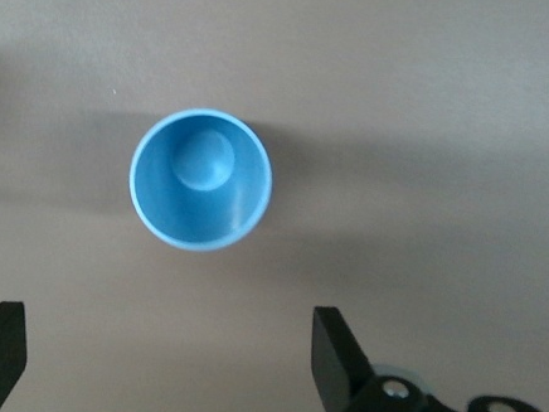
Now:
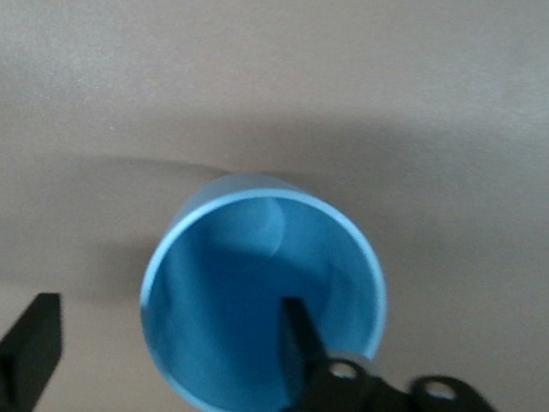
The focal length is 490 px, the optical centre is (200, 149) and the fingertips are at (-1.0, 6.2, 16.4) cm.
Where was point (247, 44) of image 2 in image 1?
[206, 33]
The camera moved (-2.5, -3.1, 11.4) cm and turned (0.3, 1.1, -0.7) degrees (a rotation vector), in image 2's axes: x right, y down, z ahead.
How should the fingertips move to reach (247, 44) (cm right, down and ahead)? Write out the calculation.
In image 1: (206, 33)
Lens distortion: small
With the camera's turn undone = (206, 33) rotated by (-0.3, -1.1, 0.7) degrees = (198, 36)
Shift in x = 198 - 247 = -49 px
Pixels from centre = 198 - 200 = -2 px
Depth = (focal length * move right - pixels from centre * move ahead) / shift = (490 * (-2.5) - (-2) * 11.4) / (-49) = (-1225 - (-22.8)) / (-49) = -1202.2 / (-49) = 24.5 cm
Right of the camera = (x - centre x) * depth / focal length = (247 - 200) * 24.5 / 490 = 2.4 cm
Down from the camera = (y - centre y) * depth / focal length = (44 - 149) * 24.5 / 490 = -5.2 cm
Offset = (right, down, depth) - fingertips = (2.4, -5.2, 24.5) - (-1.0, 6.2, 16.4) = (3.4, -11.4, 8.1) cm
Is that point where the fingertips would close? no
